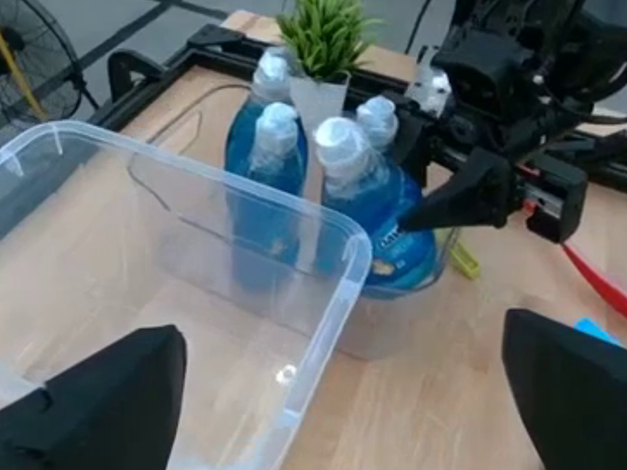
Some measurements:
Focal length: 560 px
(1) Which direction should the gripper move sideways to give the cap at (342, 144) a wide berth?
Solution: left
(2) Which sideways direction, as seen in the image, moves the gripper away from the bottle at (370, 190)?
Solution: left
